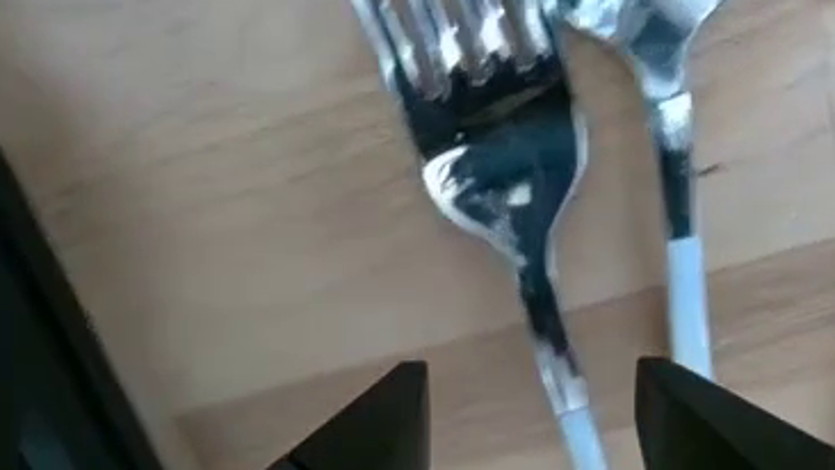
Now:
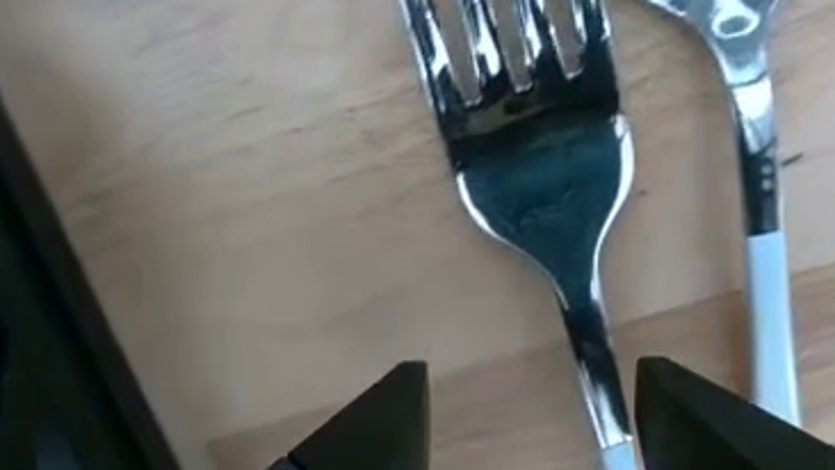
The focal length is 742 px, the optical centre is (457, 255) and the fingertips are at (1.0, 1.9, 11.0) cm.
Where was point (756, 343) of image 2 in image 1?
[674, 334]
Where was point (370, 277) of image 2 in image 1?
[335, 264]
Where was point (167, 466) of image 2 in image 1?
[137, 439]
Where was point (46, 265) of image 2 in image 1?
[25, 259]
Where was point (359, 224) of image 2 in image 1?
[322, 217]
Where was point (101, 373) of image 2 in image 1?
[82, 355]
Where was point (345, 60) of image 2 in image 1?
[304, 68]
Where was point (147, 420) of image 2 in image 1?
[118, 396]
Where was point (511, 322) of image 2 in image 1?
[471, 306]
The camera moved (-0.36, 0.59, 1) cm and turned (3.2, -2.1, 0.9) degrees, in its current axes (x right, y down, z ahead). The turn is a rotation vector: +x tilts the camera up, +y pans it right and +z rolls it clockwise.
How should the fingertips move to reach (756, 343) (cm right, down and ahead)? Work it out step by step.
Match in image 1: (674, 334)
Lens distortion: small
With the camera's turn undone = (674, 334) rotated by (-3.2, 2.1, -0.9) degrees = (707, 374)
Disparity in x = 707 − 756 = -49 px
Pixels from centre = 707 − 457 = 250 px
Depth = (focal length × move right − pixels from centre × move ahead) / disparity = (742 × (-0.36) − 250 × 1) / (-49) = (-267.12 − 250) / (-49) = -517.12 / (-49) = 10.6 cm
Right of the camera = (x − centre x) × depth / focal length = (756 − 457) × 10.6 / 742 = 4.3 cm
Down from the camera = (y − centre y) × depth / focal length = (343 − 255) × 10.6 / 742 = 1.3 cm
From the fingertips = (right, down, depth) − fingertips = (4.3, 1.3, 10.6) − (1.0, 1.9, 11.0) = (3.3, -0.6, -0.4) cm
If I closed now, would that point be between the fingertips? maybe
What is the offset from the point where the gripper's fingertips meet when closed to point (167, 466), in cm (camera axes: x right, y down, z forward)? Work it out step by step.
Match in image 1: (137, 439)
Lens distortion: small
With the camera's turn undone = (137, 439) rotated by (-3.2, 2.1, -0.9) degrees = (167, 485)
Disparity in y = 485 − 466 = 19 px
Pixels from centre = 485 − 255 = 230 px
Depth = (focal length × move down − pixels from centre × move ahead) / disparity = (742 × 0.59 − 230 × 1) / 19 = (437.78 − 230) / 19 = 207.78 / 19 = 10.9 cm
Right of the camera = (x − centre x) × depth / focal length = (167 − 457) × 10.9 / 742 = -4.3 cm
Down from the camera = (y − centre y) × depth / focal length = (466 − 255) × 10.9 / 742 = 3.1 cm
From the fingertips = (right, down, depth) − fingertips = (-4.3, 3.1, 10.9) − (1.0, 1.9, 11.0) = (-5.3, 1.2, -0.1) cm
If I closed now, would that point be between the fingertips? no
